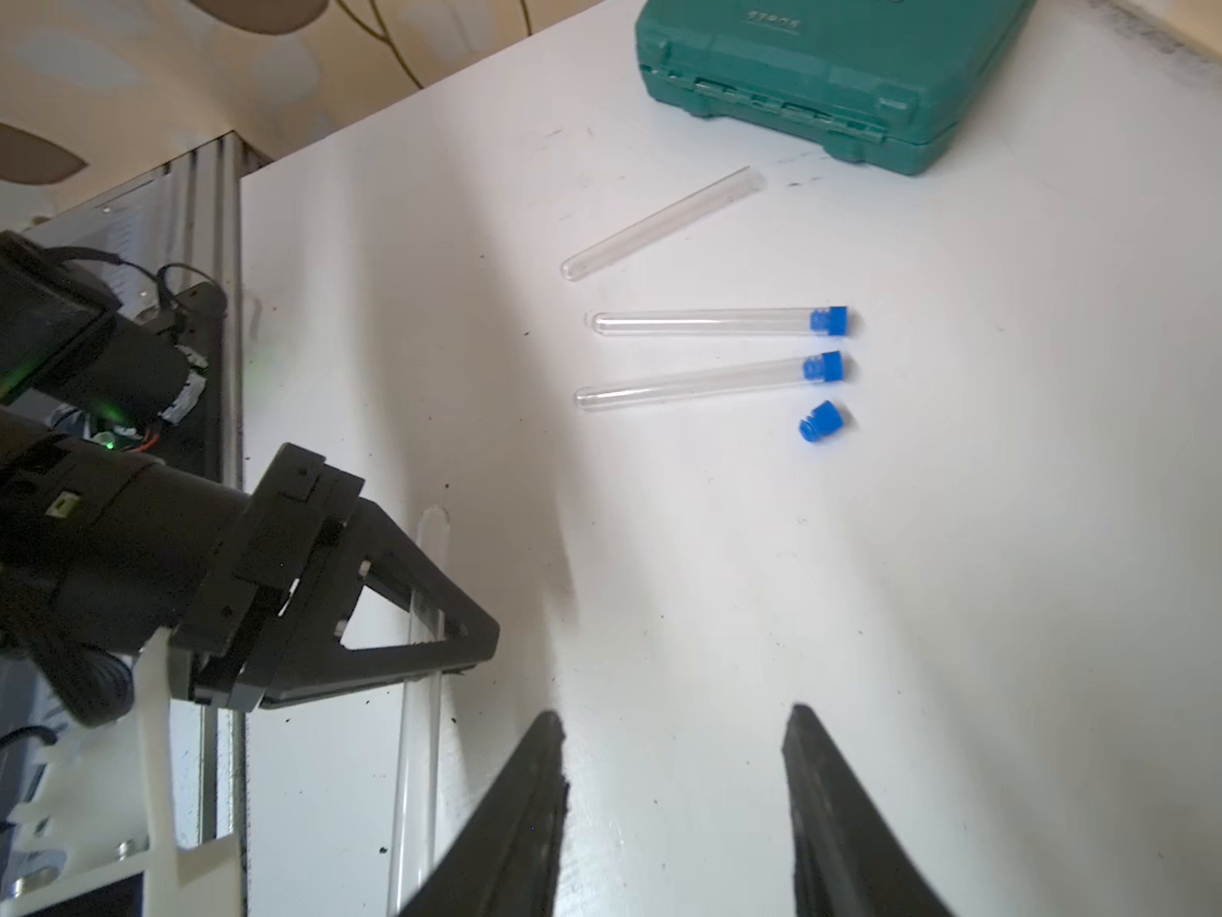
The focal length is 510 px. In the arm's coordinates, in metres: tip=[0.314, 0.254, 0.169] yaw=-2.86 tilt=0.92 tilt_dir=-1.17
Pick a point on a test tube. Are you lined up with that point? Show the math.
Test tube: at (820, 367)
Where the gripper would land if it went straight down: (719, 727)
Offset right in the picture ~ 0.067 m
Offset up in the picture ~ 0.172 m
Picture right, in the arm's axes = (cos(yaw), sin(yaw)) = (cos(-2.86), sin(-2.86)) = (-0.961, -0.278)
Picture up, in the arm's axes = (-sin(yaw), cos(yaw)) = (0.278, -0.961)
Move = offset right * picture right + offset up * picture up = 0.067 * (-0.961, -0.278) + 0.172 * (0.278, -0.961) = (-0.017, -0.184) m
Goal = tip + move = (0.314, 0.254) + (-0.017, -0.184) = (0.297, 0.070) m
Length of the move = sqrt((-0.017)**2 + (-0.184)**2) = 0.185 m
Lined up (within 0.02 m)? 0.185 >= 0.02, so no
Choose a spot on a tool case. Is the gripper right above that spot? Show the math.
Tool case: at (866, 78)
Where the gripper would land if it went straight down: (719, 727)
Offset right in the picture ~ 0.111 m
Offset up in the picture ~ 0.341 m
Picture right, in the arm's axes = (cos(yaw), sin(yaw)) = (cos(-2.86), sin(-2.86)) = (-0.961, -0.278)
Picture up, in the arm's axes = (-sin(yaw), cos(yaw)) = (0.278, -0.961)
Move = offset right * picture right + offset up * picture up = 0.111 * (-0.961, -0.278) + 0.341 * (0.278, -0.961) = (-0.012, -0.359) m
Goal = tip + move = (0.314, 0.254) + (-0.012, -0.359) = (0.302, -0.105) m
Length of the move = sqrt((-0.012)**2 + (-0.359)**2) = 0.359 m
Lined up (within 0.02 m)? 0.359 >= 0.02, so no
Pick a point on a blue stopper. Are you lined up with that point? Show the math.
Blue stopper: at (825, 422)
Where the gripper would land if it went straight down: (719, 727)
Offset right in the picture ~ 0.066 m
Offset up in the picture ~ 0.140 m
Picture right, in the arm's axes = (cos(yaw), sin(yaw)) = (cos(-2.86), sin(-2.86)) = (-0.961, -0.278)
Picture up, in the arm's axes = (-sin(yaw), cos(yaw)) = (0.278, -0.961)
Move = offset right * picture right + offset up * picture up = 0.066 * (-0.961, -0.278) + 0.140 * (0.278, -0.961) = (-0.025, -0.153) m
Goal = tip + move = (0.314, 0.254) + (-0.025, -0.153) = (0.289, 0.101) m
Length of the move = sqrt((-0.025)**2 + (-0.153)**2) = 0.155 m
Lined up (within 0.02 m)? 0.155 >= 0.02, so no
